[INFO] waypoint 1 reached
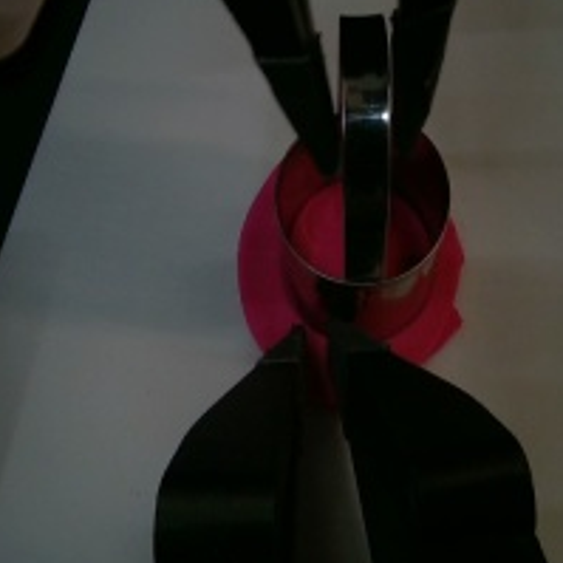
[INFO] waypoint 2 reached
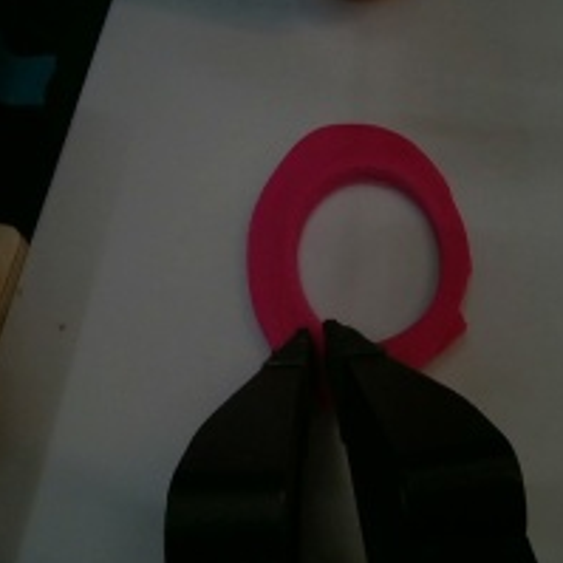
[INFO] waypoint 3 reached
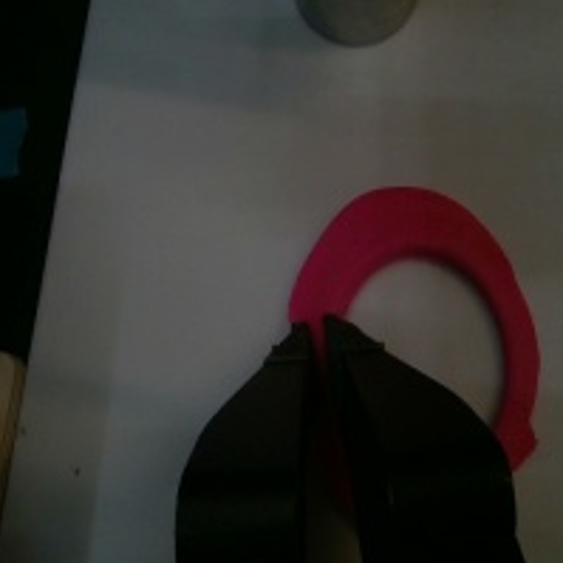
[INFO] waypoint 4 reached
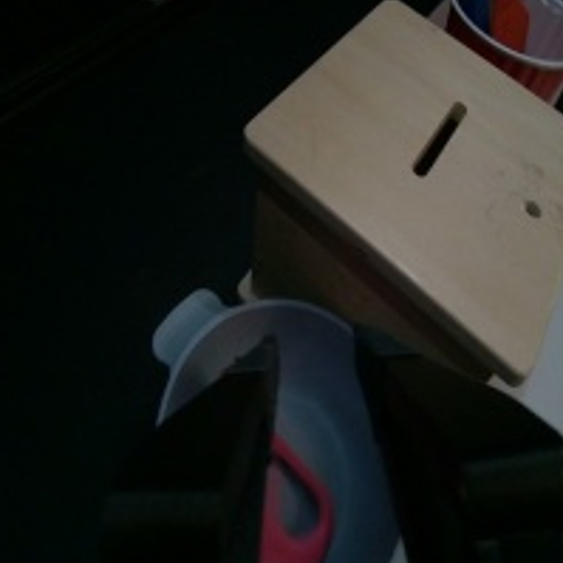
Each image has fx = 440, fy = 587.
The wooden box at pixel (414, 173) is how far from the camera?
21.0cm

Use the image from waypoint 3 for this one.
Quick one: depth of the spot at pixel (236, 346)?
14.6cm

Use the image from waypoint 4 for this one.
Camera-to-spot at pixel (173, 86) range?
38.3cm

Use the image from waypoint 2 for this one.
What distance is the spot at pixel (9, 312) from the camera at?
16.9cm

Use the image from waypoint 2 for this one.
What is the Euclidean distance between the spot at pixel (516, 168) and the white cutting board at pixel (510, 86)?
3.5cm

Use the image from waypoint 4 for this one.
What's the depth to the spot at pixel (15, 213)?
30.9cm

